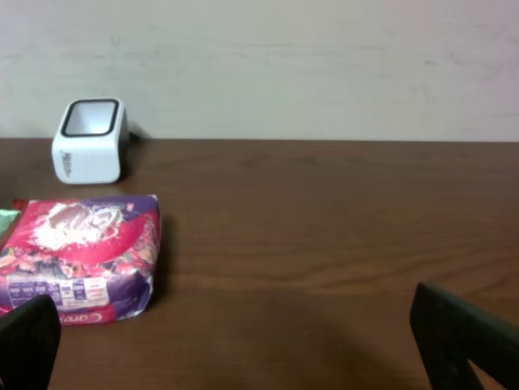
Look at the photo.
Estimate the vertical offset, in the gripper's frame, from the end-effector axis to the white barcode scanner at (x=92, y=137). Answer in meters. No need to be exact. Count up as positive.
-0.05
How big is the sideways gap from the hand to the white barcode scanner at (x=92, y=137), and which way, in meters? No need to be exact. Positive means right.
-0.18
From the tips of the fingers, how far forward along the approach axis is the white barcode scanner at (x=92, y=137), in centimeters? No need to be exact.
38
